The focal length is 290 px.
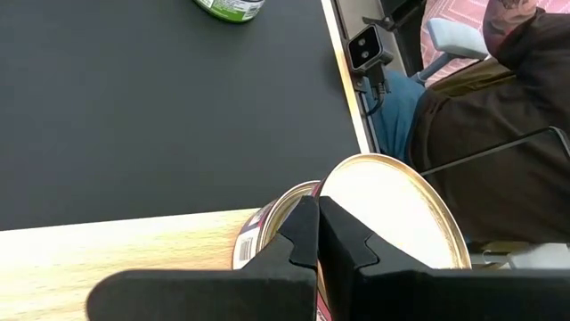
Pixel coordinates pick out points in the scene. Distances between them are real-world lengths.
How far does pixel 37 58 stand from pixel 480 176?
0.675 metres

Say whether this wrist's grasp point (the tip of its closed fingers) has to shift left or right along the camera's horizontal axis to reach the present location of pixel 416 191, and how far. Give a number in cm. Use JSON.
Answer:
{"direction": "right", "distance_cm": 5.2}

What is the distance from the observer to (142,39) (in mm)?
231

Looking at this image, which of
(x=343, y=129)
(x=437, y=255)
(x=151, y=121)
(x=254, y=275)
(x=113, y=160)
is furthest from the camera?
(x=343, y=129)

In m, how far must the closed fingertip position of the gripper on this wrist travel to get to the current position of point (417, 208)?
0.057

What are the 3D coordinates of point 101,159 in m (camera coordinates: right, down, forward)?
(-0.122, -0.003, 0.188)

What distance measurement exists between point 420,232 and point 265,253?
0.095 m

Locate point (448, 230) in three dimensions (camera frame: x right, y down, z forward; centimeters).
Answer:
(7.5, 3.1, 13.3)

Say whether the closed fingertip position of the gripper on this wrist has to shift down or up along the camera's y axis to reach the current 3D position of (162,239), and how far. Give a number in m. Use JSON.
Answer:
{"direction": "down", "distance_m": 0.020}

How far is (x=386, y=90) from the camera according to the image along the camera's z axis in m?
0.348

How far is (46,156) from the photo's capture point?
17.2 centimetres

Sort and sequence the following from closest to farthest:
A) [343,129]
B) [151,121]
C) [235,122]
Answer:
[151,121] < [235,122] < [343,129]

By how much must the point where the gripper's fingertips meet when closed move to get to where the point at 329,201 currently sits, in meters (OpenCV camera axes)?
(0.004, -0.006, -0.010)

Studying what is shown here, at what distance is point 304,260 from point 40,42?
23.6cm

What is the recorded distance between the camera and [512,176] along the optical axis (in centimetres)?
52.9

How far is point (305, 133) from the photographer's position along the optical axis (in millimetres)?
295

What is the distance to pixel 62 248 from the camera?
126 millimetres

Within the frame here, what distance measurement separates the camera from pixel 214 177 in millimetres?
226

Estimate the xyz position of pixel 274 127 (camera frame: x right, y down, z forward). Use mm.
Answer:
(-12, -34, 276)

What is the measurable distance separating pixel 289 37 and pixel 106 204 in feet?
0.841

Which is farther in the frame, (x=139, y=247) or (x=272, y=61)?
(x=272, y=61)

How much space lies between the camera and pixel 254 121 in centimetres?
26.6

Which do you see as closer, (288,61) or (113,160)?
(113,160)

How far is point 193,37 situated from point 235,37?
0.144 feet

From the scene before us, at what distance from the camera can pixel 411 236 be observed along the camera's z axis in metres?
0.129

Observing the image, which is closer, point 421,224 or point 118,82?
point 421,224

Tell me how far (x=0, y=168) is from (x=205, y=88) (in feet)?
0.469
